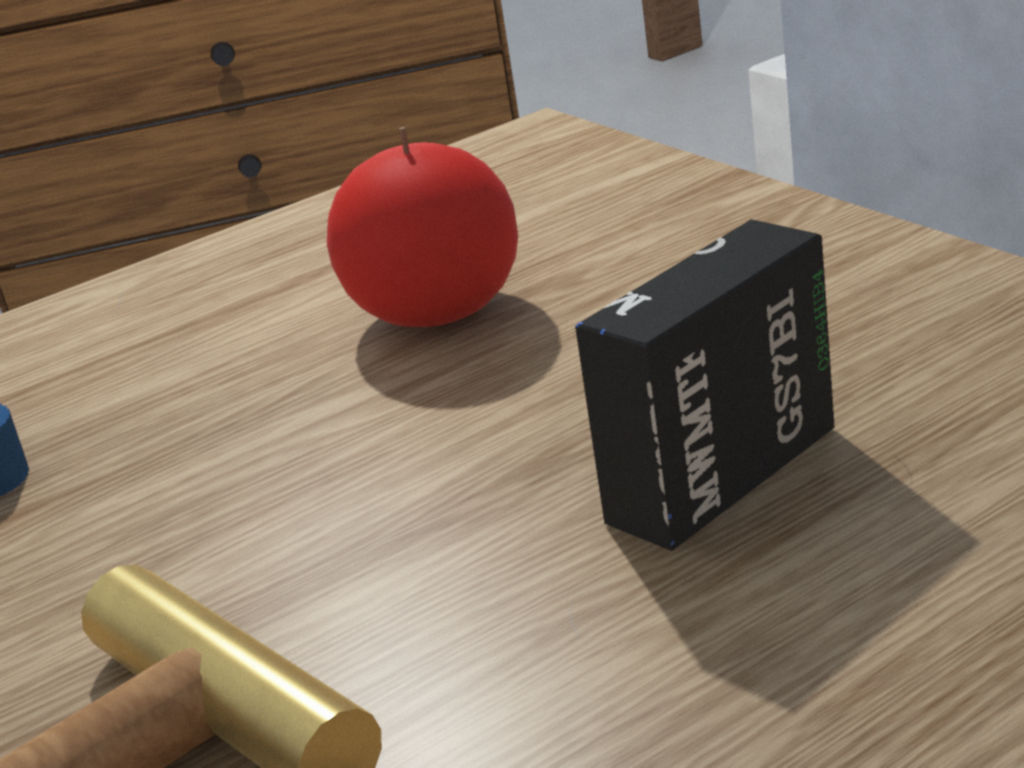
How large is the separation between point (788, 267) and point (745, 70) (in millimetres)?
2608

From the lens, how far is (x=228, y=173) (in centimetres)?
194.1

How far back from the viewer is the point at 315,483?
0.564m

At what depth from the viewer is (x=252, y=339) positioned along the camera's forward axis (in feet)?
2.215

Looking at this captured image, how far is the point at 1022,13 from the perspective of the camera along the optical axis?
0.821 meters

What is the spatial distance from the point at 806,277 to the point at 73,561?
25.8 centimetres

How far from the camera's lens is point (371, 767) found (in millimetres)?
423

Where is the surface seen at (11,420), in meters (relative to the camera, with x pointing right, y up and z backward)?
(-0.183, -0.013, -0.593)

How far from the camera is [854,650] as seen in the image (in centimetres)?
44.2

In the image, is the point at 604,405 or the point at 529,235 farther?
the point at 529,235

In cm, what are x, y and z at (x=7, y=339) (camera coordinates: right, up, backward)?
(-22.1, 2.0, -71.3)

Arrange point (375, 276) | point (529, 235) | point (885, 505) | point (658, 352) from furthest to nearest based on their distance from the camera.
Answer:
point (529, 235) → point (375, 276) → point (885, 505) → point (658, 352)

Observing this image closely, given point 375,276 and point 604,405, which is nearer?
point 604,405

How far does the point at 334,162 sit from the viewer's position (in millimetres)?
1961

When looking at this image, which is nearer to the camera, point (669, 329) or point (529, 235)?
point (669, 329)

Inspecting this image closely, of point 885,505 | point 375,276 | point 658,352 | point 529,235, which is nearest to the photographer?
point 658,352

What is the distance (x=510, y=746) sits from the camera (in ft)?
1.406

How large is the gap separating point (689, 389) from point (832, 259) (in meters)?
0.201

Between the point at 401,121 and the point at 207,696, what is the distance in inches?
61.96

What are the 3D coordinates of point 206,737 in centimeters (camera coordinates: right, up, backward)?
(-8.3, -9.6, -44.2)

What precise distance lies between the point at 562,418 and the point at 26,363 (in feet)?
0.821

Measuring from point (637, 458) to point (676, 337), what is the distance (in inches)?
1.60

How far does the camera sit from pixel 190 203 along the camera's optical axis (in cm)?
194.8
